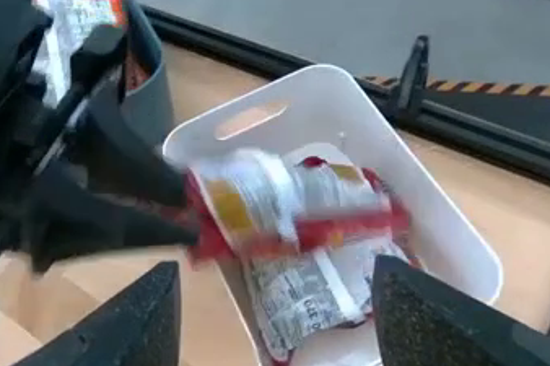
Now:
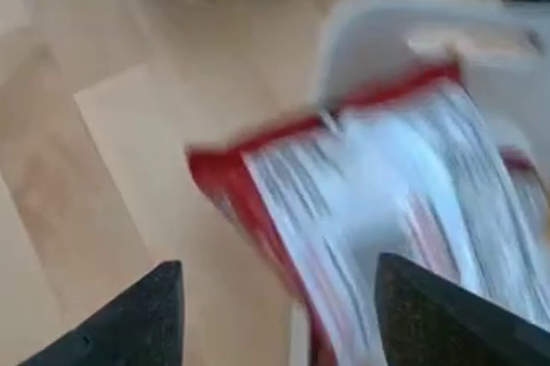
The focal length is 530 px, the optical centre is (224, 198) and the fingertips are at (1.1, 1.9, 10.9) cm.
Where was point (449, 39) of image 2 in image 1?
[234, 123]
